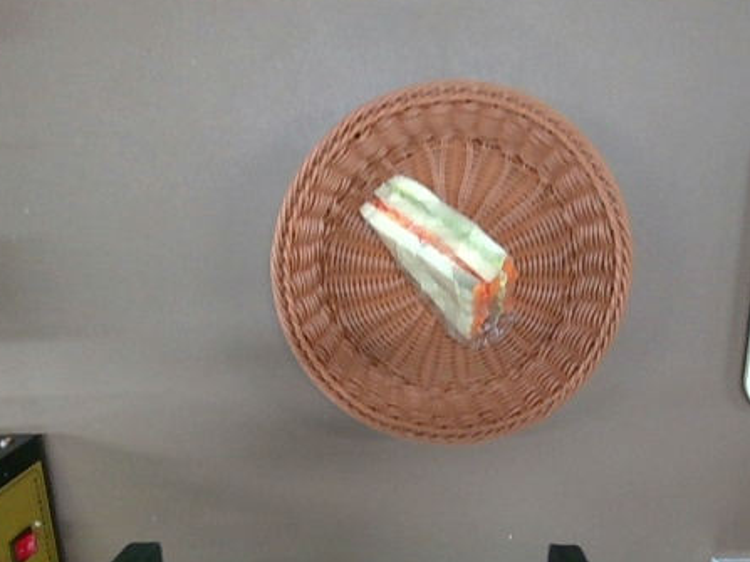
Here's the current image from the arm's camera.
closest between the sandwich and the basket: the sandwich
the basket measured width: 29 centimetres
